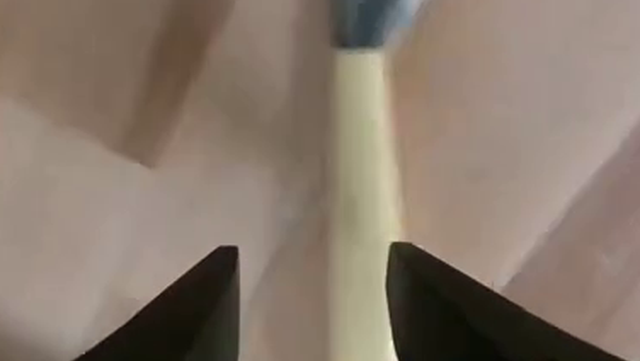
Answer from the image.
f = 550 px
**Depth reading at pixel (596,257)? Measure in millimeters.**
133 mm

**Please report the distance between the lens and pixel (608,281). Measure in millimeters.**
135 mm

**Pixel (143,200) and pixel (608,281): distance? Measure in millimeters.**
111 mm

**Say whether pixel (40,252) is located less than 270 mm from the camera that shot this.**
yes

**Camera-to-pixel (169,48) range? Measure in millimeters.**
121 mm

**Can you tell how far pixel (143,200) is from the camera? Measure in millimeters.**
134 mm

